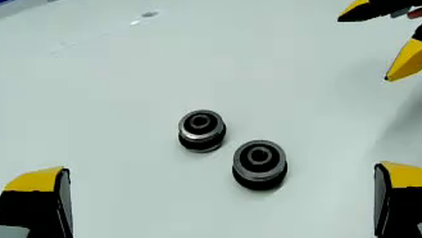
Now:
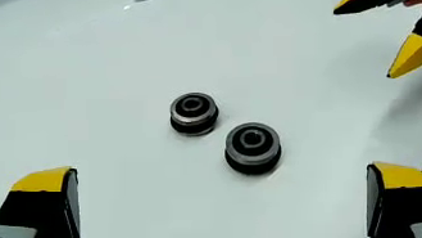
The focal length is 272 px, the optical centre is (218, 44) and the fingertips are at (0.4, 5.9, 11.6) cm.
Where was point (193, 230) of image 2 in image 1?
out of view
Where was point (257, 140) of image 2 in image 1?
[264, 157]
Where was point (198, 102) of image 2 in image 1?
[206, 119]
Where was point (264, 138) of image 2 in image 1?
[271, 155]
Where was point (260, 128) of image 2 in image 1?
[267, 146]
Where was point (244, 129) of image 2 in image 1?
[251, 146]
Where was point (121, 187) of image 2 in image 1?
[126, 199]
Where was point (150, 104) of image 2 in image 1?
[156, 120]
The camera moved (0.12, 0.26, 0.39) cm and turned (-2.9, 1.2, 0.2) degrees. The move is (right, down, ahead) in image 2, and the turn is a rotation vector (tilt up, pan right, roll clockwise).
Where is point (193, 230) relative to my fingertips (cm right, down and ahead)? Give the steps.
In image 1: out of view, so can't triangulate
Estimated depth ≈ 15.1 cm
Right of the camera ≈ -1.7 cm
Down from the camera ≈ 12.5 cm
Offset = (right, down, depth) - fingertips = (-1.7, 12.5, 15.1) - (0.4, 5.9, 11.6) = (-2.1, 6.6, 3.5) cm
If I closed now, would that point be between the fingertips? no
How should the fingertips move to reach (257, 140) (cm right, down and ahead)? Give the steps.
In image 1: (264, 157)
Lens distortion: too large to triangulate
Estimated depth ≈ 20.1 cm
Right of the camera ≈ 3.0 cm
Down from the camera ≈ 7.5 cm
Offset = (right, down, depth) - fingertips = (3.0, 7.5, 20.1) - (0.4, 5.9, 11.6) = (2.6, 1.6, 8.5) cm
If I closed now, would that point be between the fingertips? no
